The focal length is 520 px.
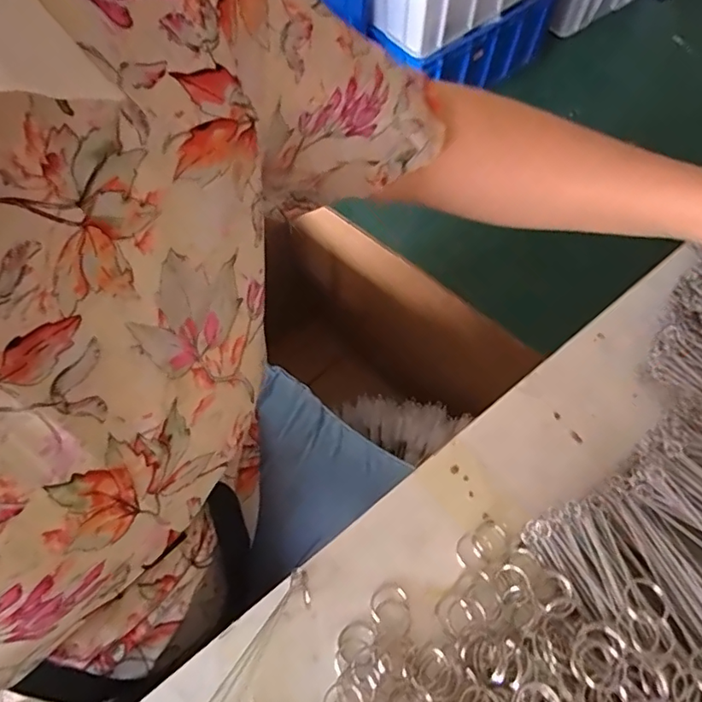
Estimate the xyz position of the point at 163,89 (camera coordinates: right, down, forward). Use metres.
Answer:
(-0.079, -0.111, 0.222)

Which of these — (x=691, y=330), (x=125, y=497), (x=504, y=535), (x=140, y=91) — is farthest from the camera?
(x=691, y=330)

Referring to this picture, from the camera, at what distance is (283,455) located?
446 millimetres

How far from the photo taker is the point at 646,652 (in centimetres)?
30.3

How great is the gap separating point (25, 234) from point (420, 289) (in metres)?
0.676

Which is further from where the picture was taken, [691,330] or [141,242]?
[691,330]

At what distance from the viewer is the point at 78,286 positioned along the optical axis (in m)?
0.210

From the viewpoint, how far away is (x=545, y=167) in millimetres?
336

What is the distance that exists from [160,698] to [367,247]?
0.659m

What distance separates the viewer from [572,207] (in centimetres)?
33.8

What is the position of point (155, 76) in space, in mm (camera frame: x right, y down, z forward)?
(-82, -114, 218)

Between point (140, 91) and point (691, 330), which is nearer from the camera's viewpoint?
point (140, 91)

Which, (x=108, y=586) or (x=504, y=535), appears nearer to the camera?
(x=108, y=586)

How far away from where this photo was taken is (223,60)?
0.749 feet

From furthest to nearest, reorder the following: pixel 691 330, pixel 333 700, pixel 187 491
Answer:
1. pixel 691 330
2. pixel 333 700
3. pixel 187 491

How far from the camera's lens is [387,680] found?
32.1cm

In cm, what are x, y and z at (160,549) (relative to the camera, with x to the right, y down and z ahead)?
(-10.2, 10.7, 28.2)

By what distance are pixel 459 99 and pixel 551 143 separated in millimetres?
67

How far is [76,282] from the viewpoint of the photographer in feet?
0.684

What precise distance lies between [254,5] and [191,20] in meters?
0.037

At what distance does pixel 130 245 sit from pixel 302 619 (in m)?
0.259

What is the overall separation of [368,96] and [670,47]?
2.126 metres

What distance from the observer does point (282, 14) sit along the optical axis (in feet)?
0.822
